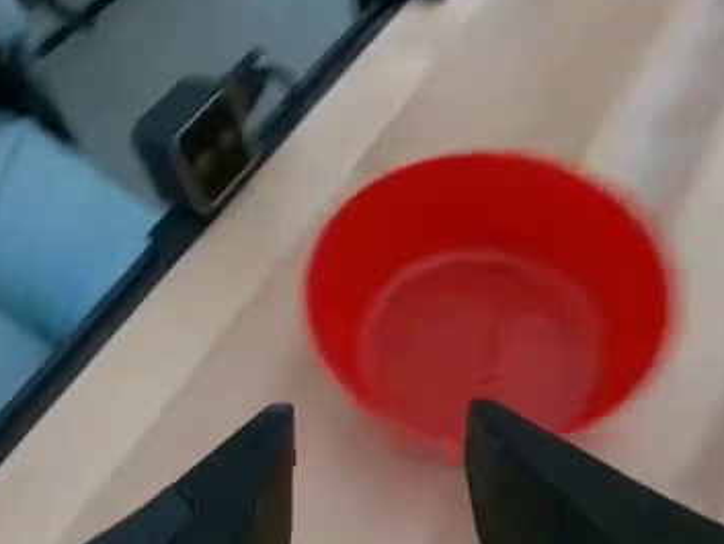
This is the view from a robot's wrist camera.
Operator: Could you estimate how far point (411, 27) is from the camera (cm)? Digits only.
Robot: 39.5
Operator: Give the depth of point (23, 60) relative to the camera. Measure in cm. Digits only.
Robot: 75.0
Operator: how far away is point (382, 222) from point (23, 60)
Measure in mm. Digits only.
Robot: 669
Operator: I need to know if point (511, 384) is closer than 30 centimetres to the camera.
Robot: yes
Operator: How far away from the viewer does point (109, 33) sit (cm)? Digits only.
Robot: 200.7
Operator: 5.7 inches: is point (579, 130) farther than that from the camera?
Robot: yes
